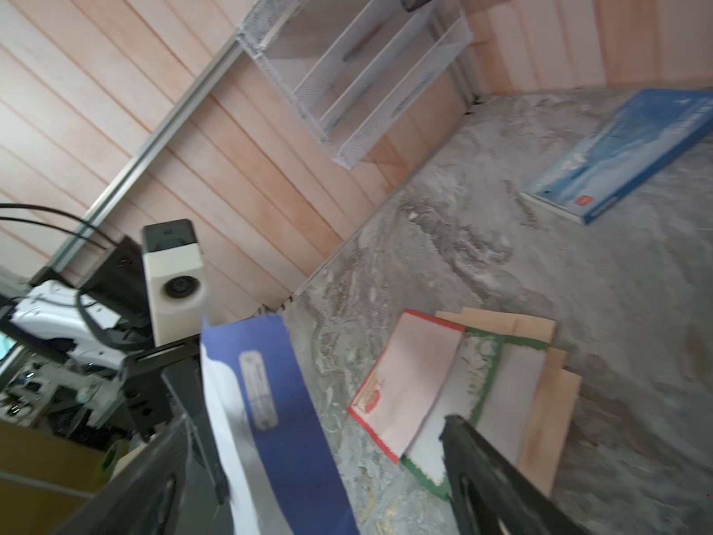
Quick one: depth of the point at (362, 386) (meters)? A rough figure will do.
Around 0.46 m.

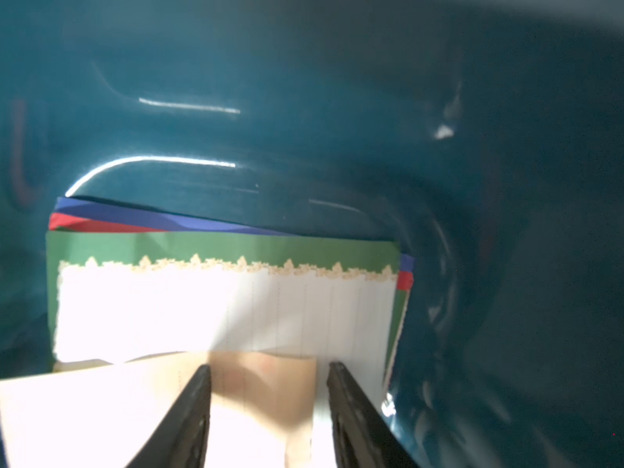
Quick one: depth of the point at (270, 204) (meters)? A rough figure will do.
Around 0.09 m.

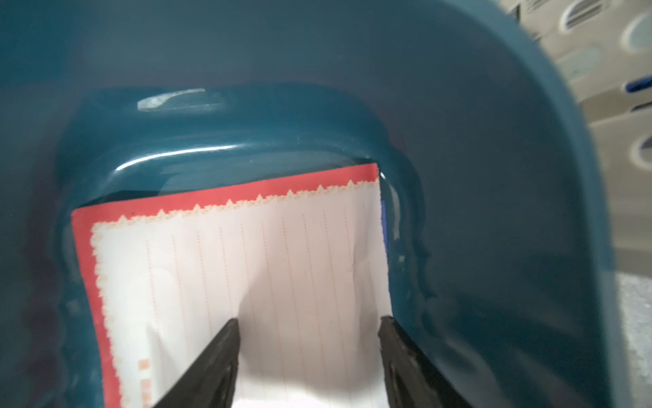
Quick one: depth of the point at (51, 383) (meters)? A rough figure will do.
Around 0.09 m.

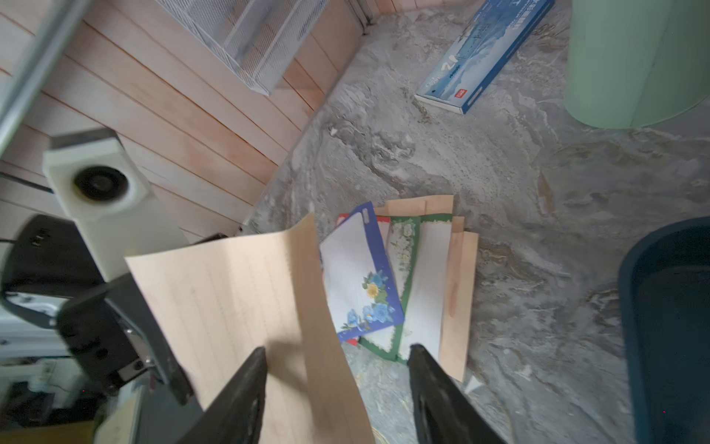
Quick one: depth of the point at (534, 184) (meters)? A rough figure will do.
Around 0.28 m.

